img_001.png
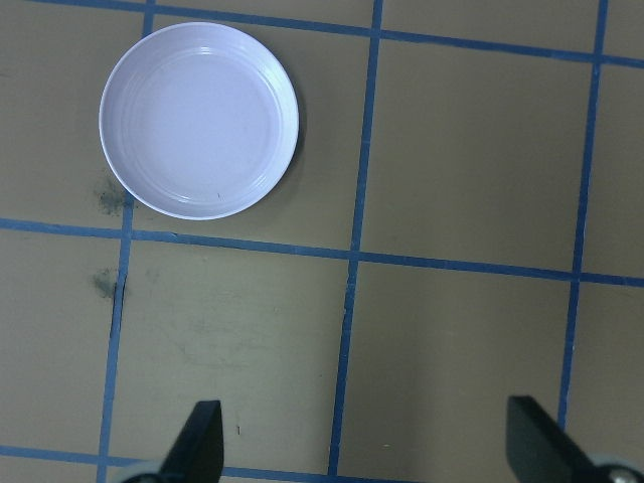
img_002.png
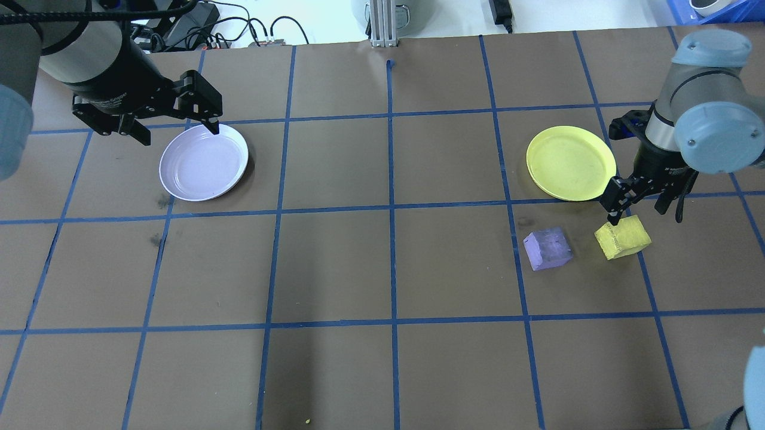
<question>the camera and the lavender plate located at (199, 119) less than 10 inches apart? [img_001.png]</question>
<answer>Nope</answer>
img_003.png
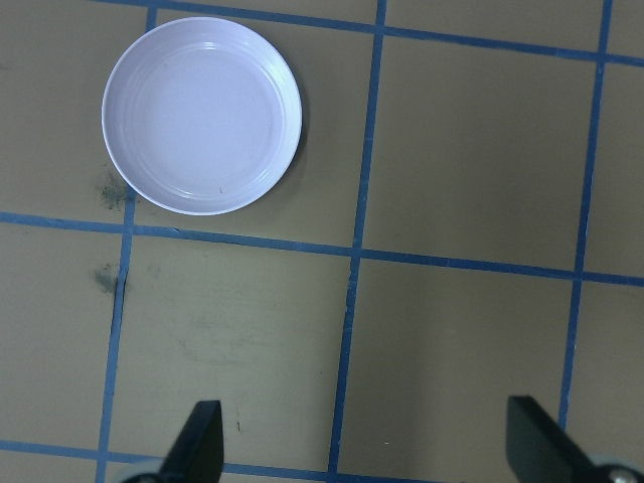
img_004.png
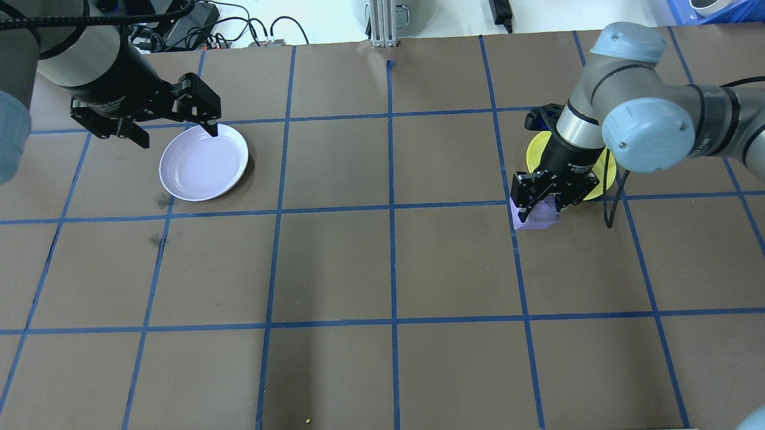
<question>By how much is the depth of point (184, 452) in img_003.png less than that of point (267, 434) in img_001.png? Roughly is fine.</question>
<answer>15 inches</answer>
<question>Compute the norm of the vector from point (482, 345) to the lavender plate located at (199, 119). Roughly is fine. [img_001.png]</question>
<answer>15 inches</answer>
